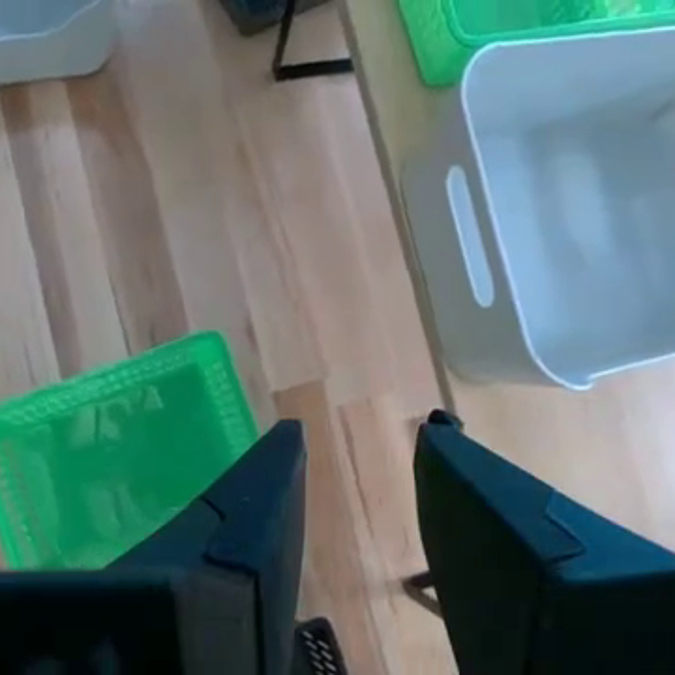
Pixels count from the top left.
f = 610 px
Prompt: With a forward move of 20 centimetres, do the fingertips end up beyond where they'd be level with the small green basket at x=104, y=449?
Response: nope

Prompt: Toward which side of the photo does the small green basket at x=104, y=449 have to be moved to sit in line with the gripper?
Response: right

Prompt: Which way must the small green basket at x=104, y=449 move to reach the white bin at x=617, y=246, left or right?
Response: right

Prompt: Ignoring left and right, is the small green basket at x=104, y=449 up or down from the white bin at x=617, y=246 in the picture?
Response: down

